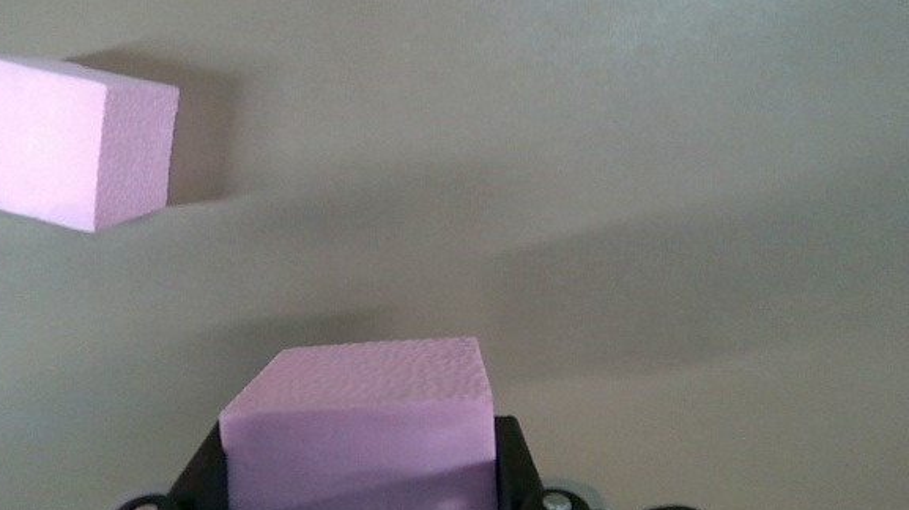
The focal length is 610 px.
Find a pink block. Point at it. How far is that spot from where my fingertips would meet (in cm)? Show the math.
Where the fingertips would meet: at (368, 438), depth ≈ 16.4 cm
Pink block: at (361, 446), depth ≈ 13.1 cm
Forward = object depth - fingertip depth = 13.1 - 16.4 = -3.3 cm
Right of the fingertips ≈ 0.1 cm
Down from the fingertips ≈ -1.0 cm
Total distance = √(forward² + right² + down²) = √((-3.3)² + 0.1² + (-1.0)²) = 3.4 cm
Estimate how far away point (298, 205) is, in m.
0.293
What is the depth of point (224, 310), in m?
0.307
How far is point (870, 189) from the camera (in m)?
0.266
